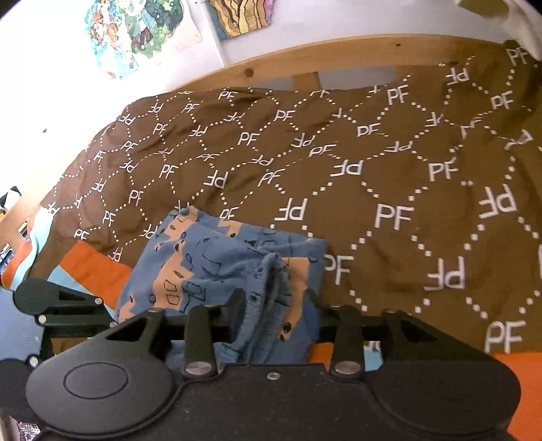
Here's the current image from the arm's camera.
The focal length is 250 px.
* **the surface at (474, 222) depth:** 5.7 inches
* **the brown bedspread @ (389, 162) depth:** 9.3 inches
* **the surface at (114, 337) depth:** 2.6 inches
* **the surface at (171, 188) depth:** 14.5 inches
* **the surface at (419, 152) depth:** 8.9 inches
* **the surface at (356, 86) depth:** 14.5 inches
